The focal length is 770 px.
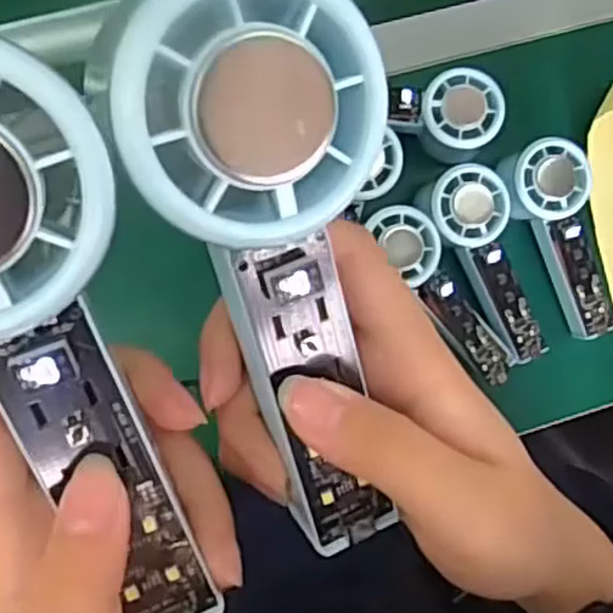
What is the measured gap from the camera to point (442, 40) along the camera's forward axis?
0.766 meters

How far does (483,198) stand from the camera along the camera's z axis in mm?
533

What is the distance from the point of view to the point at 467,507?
0.621 feet

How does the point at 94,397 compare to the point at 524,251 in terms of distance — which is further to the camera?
the point at 524,251

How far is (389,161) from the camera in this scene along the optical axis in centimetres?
53.4

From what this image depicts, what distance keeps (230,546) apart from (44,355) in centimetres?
7.8

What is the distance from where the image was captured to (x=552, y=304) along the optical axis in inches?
23.61

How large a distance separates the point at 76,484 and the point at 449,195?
0.404 meters

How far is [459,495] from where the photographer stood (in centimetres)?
18.9

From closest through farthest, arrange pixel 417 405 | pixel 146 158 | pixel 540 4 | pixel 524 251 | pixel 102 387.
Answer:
pixel 146 158 → pixel 102 387 → pixel 417 405 → pixel 524 251 → pixel 540 4

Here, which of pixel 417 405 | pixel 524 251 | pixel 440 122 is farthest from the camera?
pixel 524 251

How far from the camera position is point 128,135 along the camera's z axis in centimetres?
15.1

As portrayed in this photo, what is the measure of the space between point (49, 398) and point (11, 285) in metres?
0.031

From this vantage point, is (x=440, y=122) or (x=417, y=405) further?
(x=440, y=122)

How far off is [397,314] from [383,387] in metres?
0.020

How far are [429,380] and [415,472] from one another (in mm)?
27

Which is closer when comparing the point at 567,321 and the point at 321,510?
the point at 321,510

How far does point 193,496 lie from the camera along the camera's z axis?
0.696 ft

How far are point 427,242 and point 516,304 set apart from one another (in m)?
0.085

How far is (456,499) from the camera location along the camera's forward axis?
0.618 feet

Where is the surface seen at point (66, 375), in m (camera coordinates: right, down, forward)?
(-0.052, 0.015, 0.168)

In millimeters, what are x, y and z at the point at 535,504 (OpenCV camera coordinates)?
(65, 56, 214)

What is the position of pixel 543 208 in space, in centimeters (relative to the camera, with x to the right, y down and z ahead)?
(17.0, -7.0, 54.1)
